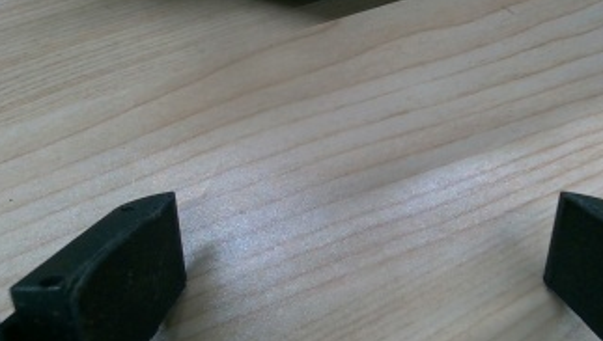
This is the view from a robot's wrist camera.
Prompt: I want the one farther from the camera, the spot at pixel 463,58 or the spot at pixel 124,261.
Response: spot at pixel 463,58

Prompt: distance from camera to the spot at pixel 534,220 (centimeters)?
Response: 13

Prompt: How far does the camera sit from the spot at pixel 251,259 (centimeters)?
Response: 13

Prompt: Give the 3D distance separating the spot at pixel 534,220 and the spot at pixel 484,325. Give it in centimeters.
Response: 4

